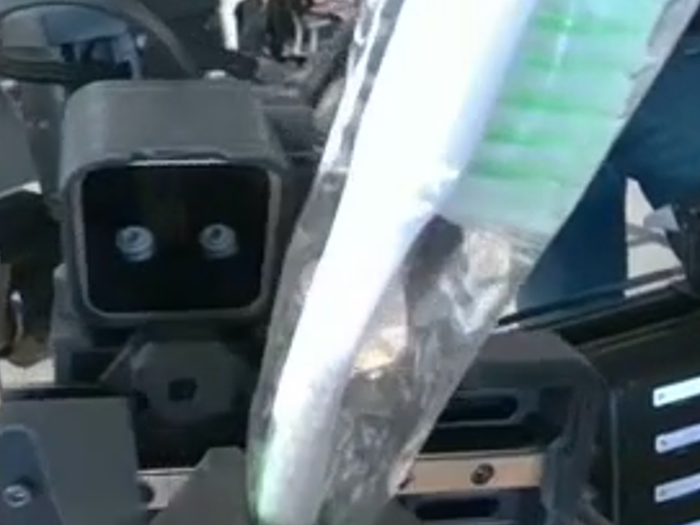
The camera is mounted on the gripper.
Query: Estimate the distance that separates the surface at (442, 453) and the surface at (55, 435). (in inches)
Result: 3.5 inches.
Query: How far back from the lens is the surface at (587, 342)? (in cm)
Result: 66.8 centimeters.
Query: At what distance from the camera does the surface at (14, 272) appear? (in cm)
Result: 26.7 centimeters.
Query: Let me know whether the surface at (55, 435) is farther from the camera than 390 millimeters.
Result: Nope.
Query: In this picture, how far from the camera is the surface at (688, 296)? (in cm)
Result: 70.3 centimeters.
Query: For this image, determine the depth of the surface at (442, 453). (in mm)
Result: 198 millimeters.
